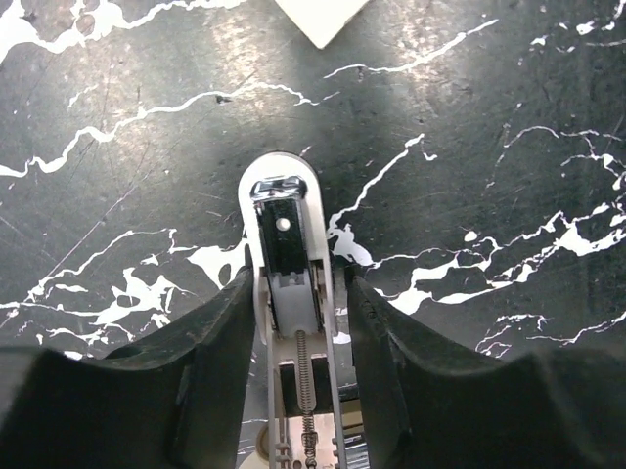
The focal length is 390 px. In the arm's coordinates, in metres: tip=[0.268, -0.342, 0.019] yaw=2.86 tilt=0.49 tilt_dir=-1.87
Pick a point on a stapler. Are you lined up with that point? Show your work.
Stapler: at (285, 230)
Spot straight below the gripper: (301, 285)
Error right in the picture: about -0.005 m
Error up in the picture: about 0.028 m
Picture right, in the arm's axes = (cos(yaw), sin(yaw)) = (cos(2.86), sin(2.86)) = (-0.961, 0.278)
Picture up, in the arm's axes = (-sin(yaw), cos(yaw)) = (-0.278, -0.961)
Move = error right * picture right + error up * picture up = -0.005 * (-0.961, 0.278) + 0.028 * (-0.278, -0.961) = (-0.003, -0.028) m
Target = tip + move = (0.268, -0.342) + (-0.003, -0.028) = (0.265, -0.370) m
Distance to move = sqrt((-0.003)^2 + (-0.028)^2) = 0.028 m
Lined up (within 0.02 m)? 0.028 >= 0.02, so no
